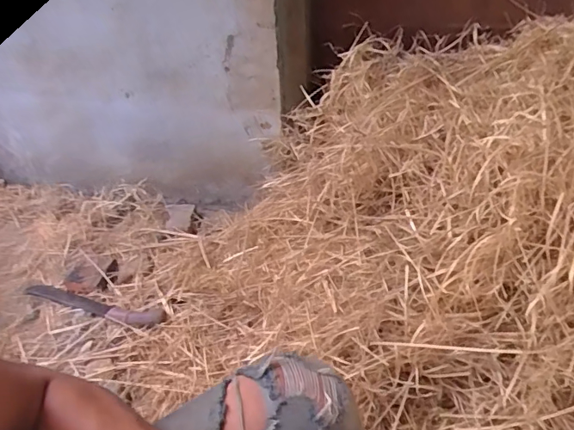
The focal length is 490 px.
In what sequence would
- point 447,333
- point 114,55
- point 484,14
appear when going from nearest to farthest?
point 447,333 → point 484,14 → point 114,55

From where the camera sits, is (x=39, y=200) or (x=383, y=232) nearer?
(x=383, y=232)

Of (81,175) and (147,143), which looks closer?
(147,143)

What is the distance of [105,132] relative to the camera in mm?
1377

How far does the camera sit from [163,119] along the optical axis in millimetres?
1298

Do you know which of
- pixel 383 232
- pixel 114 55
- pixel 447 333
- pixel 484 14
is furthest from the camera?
pixel 114 55

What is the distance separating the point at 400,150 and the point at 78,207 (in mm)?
957

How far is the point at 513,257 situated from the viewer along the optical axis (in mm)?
681

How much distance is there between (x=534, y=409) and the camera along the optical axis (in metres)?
0.701

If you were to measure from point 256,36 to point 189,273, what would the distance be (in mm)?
543

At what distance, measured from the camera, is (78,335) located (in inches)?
43.06

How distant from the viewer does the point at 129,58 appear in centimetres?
118.2

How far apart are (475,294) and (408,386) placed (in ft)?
0.573

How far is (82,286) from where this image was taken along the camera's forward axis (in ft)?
3.887

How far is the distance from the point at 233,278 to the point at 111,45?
634 millimetres

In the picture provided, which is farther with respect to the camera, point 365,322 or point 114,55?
point 114,55

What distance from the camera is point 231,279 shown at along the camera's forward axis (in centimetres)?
102.3

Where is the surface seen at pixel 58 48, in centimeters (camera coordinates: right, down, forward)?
(-57.2, -41.6, 122.9)

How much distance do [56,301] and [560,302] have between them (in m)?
1.052

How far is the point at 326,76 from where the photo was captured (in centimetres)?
109.0

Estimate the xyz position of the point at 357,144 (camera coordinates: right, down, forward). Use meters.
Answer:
(0.130, -0.130, 0.909)

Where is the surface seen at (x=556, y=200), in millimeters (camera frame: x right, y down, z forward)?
(353, -19, 644)

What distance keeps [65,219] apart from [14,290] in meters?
0.217
